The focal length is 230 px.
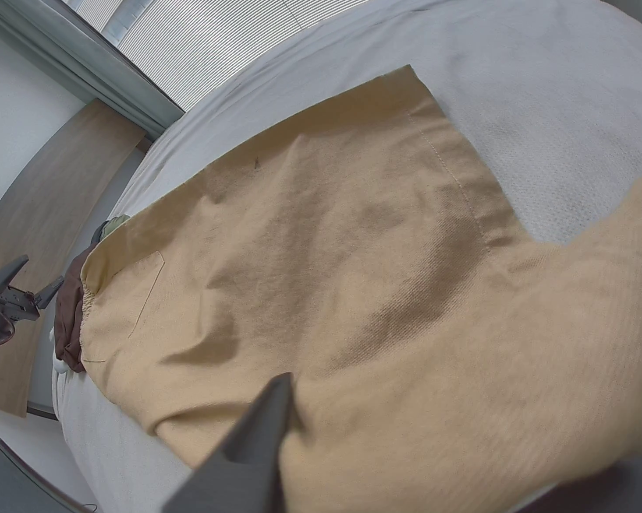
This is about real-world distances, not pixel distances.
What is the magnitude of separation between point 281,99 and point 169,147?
22.30 inches

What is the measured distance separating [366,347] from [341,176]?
0.095m

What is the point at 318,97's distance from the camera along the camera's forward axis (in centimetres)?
23.0

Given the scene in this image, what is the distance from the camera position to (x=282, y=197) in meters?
0.132

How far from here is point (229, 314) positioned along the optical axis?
0.127m

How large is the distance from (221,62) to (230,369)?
1.348m

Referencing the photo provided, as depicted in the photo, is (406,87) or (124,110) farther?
(124,110)

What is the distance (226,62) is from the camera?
86.3 cm

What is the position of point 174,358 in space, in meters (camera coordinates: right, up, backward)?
(-0.097, -0.068, -0.125)

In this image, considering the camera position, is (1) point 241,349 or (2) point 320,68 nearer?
(1) point 241,349

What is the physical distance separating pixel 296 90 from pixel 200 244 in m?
0.260

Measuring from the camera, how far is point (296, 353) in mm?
112

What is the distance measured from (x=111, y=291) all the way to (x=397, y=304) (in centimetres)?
32.1

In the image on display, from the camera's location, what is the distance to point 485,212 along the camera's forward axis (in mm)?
97

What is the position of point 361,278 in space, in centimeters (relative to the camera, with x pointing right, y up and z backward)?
(2.1, -1.1, -11.6)

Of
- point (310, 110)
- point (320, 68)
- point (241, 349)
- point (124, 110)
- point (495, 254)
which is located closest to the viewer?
point (495, 254)

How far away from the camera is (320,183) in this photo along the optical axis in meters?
0.134

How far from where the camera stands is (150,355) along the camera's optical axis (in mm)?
134

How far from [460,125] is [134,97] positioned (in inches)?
57.62

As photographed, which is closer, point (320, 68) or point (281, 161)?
point (281, 161)

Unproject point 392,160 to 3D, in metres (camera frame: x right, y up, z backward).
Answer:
(0.041, 0.055, -0.122)

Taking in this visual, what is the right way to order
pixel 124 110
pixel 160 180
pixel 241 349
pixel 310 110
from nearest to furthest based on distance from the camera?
pixel 241 349 → pixel 310 110 → pixel 160 180 → pixel 124 110

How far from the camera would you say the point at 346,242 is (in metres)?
0.112
